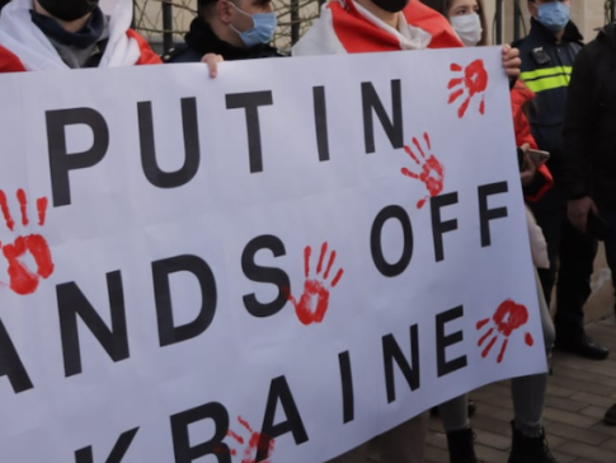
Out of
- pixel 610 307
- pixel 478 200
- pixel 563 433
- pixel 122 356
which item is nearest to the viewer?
pixel 122 356

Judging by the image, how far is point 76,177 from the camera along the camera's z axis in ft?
8.64

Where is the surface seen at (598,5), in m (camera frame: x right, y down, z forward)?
(1.93, -1.50, 6.82)

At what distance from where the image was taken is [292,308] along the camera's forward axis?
307 centimetres

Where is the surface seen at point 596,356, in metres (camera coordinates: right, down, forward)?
(1.62, 0.70, 5.84)

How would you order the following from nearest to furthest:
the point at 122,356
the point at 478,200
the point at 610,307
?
1. the point at 122,356
2. the point at 478,200
3. the point at 610,307

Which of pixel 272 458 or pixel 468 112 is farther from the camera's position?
pixel 468 112

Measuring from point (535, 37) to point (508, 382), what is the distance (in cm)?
186

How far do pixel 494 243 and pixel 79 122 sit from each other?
5.38ft

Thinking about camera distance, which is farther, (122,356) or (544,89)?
(544,89)

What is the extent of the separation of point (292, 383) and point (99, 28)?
45.9 inches

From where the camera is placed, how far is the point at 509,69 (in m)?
3.77

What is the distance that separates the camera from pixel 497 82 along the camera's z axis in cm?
374

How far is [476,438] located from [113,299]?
2.55 metres

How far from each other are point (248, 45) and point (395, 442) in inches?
60.5

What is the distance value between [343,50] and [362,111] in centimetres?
39

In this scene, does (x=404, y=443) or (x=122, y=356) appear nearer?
(x=122, y=356)

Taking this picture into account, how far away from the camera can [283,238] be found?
306cm

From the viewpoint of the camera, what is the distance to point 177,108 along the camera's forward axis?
9.38ft

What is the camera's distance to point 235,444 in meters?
2.91

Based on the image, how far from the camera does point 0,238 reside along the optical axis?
2.48m

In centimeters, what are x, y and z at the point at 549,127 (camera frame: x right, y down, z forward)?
(130, -56, 557)

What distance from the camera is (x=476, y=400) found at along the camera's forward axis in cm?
529
